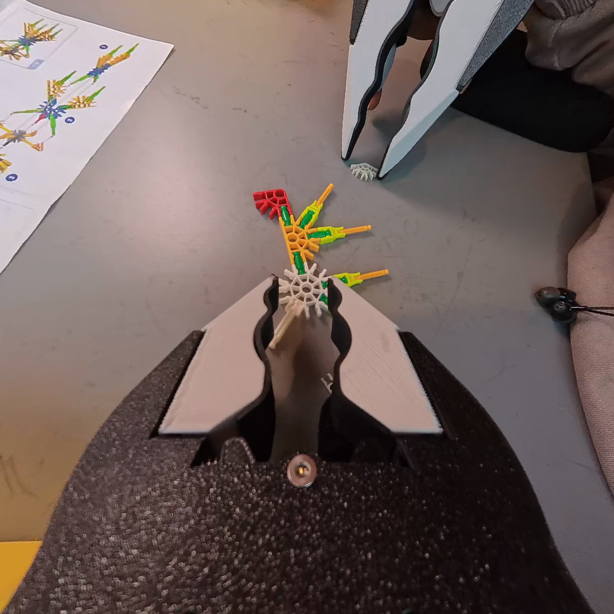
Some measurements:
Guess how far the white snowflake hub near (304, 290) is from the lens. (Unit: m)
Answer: 0.17 metres.
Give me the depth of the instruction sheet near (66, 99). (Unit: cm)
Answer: 20 centimetres.
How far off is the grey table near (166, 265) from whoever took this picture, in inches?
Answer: 7 inches.
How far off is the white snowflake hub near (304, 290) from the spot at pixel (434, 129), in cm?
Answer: 20 centimetres.
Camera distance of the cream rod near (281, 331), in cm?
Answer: 16 centimetres.
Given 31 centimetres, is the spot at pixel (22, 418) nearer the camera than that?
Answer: Yep.
